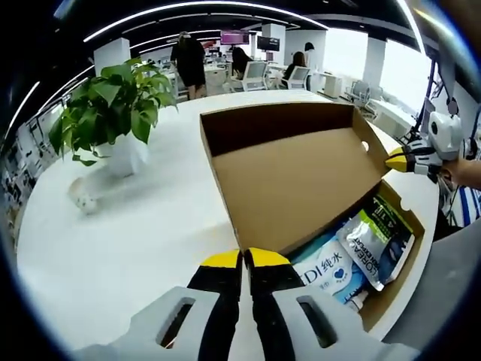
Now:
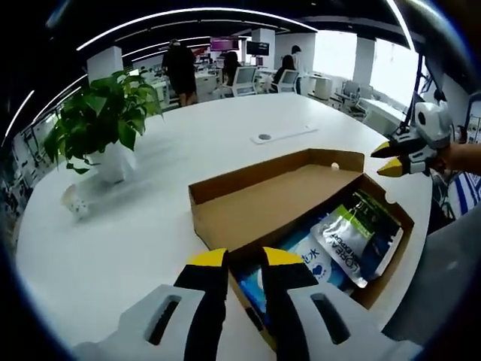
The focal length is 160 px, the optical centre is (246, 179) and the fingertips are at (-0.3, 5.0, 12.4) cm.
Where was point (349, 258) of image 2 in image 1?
[369, 262]
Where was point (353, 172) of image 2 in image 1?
[375, 173]
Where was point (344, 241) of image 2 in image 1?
[365, 245]
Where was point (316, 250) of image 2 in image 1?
[339, 253]
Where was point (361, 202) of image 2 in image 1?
[379, 208]
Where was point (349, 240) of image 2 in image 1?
[369, 245]
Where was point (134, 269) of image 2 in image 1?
[146, 270]
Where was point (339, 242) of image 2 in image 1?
[361, 247]
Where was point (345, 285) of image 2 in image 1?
[362, 288]
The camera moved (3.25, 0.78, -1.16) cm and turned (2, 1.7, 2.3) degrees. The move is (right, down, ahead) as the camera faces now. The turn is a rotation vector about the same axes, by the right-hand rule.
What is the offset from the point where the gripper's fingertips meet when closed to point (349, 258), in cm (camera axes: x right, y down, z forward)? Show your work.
Same point in image 1: (369, 262)
Lens distortion: too large to triangulate
Estimated depth: about 15.8 cm
Right of the camera: about 13.6 cm
Down from the camera: about 10.4 cm
From the fingertips = (right, down, depth) - fingertips = (13.6, 10.4, 15.8) - (-0.3, 5.0, 12.4) = (13.9, 5.4, 3.4) cm
Would closing now pinch that exact spot? no
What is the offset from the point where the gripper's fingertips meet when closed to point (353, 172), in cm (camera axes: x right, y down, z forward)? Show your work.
Same point in image 1: (375, 173)
Lens distortion: too large to triangulate
Estimated depth: about 26.0 cm
Right of the camera: about 21.0 cm
Down from the camera: about -1.3 cm
From the fingertips = (right, down, depth) - fingertips = (21.0, -1.3, 26.0) - (-0.3, 5.0, 12.4) = (21.3, -6.3, 13.6) cm
Would closing now pinch that exact spot? no
